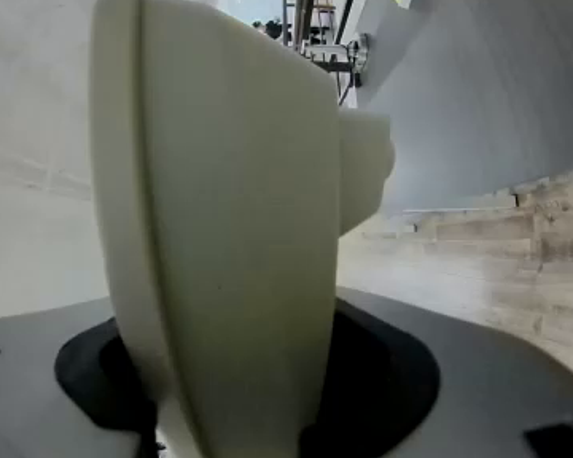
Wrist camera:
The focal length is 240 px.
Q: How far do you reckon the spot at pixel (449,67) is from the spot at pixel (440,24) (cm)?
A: 10.5
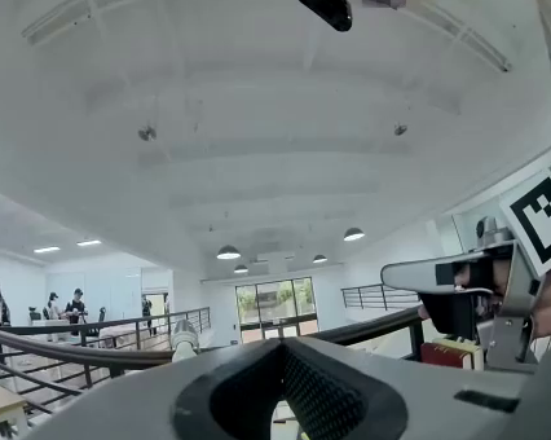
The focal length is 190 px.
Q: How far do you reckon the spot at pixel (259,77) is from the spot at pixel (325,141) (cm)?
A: 175.3
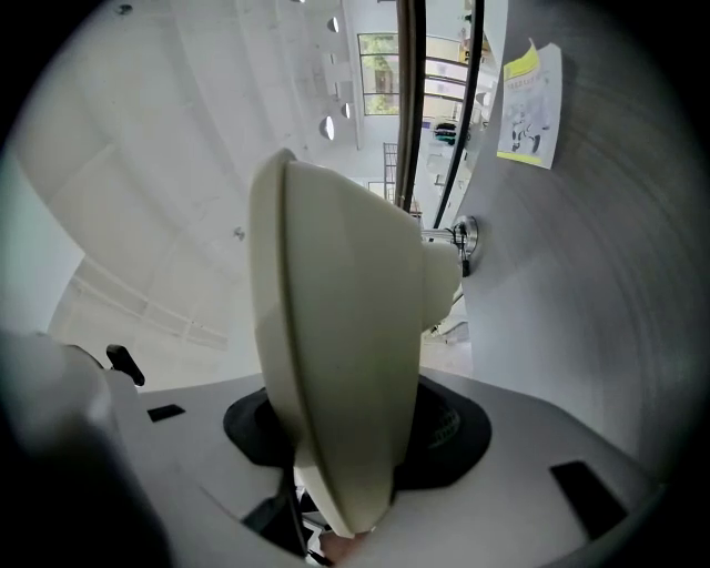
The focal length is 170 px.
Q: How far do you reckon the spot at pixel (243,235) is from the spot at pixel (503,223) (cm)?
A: 254.6
